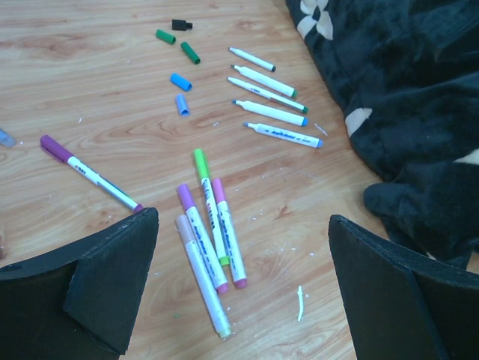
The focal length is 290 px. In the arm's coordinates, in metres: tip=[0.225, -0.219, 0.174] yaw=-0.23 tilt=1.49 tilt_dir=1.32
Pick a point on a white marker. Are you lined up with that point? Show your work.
White marker: pixel (278, 133)
Spot straight below the gripper: (209, 293)
Gap right in the picture: about 0.074 m
Gap up in the picture: about 0.213 m
Picture right, in the arm's axes = (cos(yaw), sin(yaw)) = (cos(-0.23), sin(-0.23)) = (0.974, -0.228)
Picture up, in the arm's axes = (-sin(yaw), cos(yaw)) = (0.228, 0.974)
Move = gap right * picture right + gap up * picture up = 0.074 * (0.974, -0.228) + 0.213 * (0.228, 0.974) = (0.121, 0.191) m
Goal = tip + move = (0.225, -0.219) + (0.121, 0.191) = (0.346, -0.028) m
Distance to move = sqrt(0.121^2 + 0.191^2) = 0.226 m
Lined up (within 0.02 m)? 0.226 >= 0.02, so no
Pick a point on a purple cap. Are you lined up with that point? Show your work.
Purple cap: pixel (185, 196)
Spot straight below the gripper: (209, 293)
Gap right in the picture: about -0.035 m
Gap up in the picture: about 0.098 m
Picture right, in the arm's axes = (cos(yaw), sin(yaw)) = (cos(-0.23), sin(-0.23)) = (0.974, -0.228)
Picture up, in the arm's axes = (-sin(yaw), cos(yaw)) = (0.228, 0.974)
Move = gap right * picture right + gap up * picture up = -0.035 * (0.974, -0.228) + 0.098 * (0.228, 0.974) = (-0.012, 0.103) m
Goal = tip + move = (0.225, -0.219) + (-0.012, 0.103) = (0.213, -0.116) m
Distance to move = sqrt((-0.012)^2 + 0.103^2) = 0.104 m
Lined up (within 0.02 m)? 0.104 >= 0.02, so no
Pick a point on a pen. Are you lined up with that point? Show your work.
Pen: pixel (243, 70)
Spot straight below the gripper: (209, 293)
Gap right in the picture: about 0.023 m
Gap up in the picture: about 0.329 m
Picture right, in the arm's axes = (cos(yaw), sin(yaw)) = (cos(-0.23), sin(-0.23)) = (0.974, -0.228)
Picture up, in the arm's axes = (-sin(yaw), cos(yaw)) = (0.228, 0.974)
Move = gap right * picture right + gap up * picture up = 0.023 * (0.974, -0.228) + 0.329 * (0.228, 0.974) = (0.097, 0.315) m
Goal = tip + move = (0.225, -0.219) + (0.097, 0.315) = (0.322, 0.096) m
Distance to move = sqrt(0.097^2 + 0.315^2) = 0.330 m
Lined up (within 0.02 m)? 0.330 >= 0.02, so no
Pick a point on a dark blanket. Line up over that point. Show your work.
Dark blanket: pixel (397, 61)
Spot straight below the gripper: (209, 293)
Gap right in the picture: about 0.198 m
Gap up in the picture: about 0.264 m
Picture right, in the arm's axes = (cos(yaw), sin(yaw)) = (cos(-0.23), sin(-0.23)) = (0.974, -0.228)
Picture up, in the arm's axes = (-sin(yaw), cos(yaw)) = (0.228, 0.974)
Move = gap right * picture right + gap up * picture up = 0.198 * (0.974, -0.228) + 0.264 * (0.228, 0.974) = (0.253, 0.212) m
Goal = tip + move = (0.225, -0.219) + (0.253, 0.212) = (0.478, -0.007) m
Distance to move = sqrt(0.253^2 + 0.212^2) = 0.330 m
Lined up before the move (within 0.02 m)? 0.330 >= 0.02, so no
